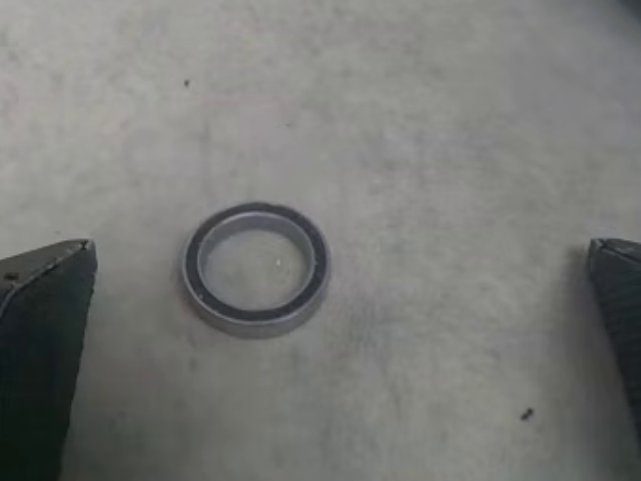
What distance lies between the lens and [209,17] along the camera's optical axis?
0.137 meters

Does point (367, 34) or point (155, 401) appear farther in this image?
point (367, 34)

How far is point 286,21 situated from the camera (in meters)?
0.136

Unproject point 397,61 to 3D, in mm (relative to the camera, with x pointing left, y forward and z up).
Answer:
(-13, 130, 32)

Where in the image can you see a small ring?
[254,267]

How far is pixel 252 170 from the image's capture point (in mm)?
116

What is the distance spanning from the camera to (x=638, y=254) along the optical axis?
0.093 metres

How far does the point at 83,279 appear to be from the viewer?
98 mm

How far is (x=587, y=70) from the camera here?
0.424ft

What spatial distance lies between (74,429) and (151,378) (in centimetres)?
1.1

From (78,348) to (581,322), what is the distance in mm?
67

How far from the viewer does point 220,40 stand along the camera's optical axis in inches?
5.23

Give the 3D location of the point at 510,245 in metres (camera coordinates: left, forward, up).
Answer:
(-0.027, 0.109, -0.001)

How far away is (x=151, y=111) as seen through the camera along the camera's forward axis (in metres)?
0.123

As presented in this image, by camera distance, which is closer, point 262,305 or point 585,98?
point 262,305

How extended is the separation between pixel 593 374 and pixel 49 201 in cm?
8.1

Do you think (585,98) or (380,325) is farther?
(585,98)
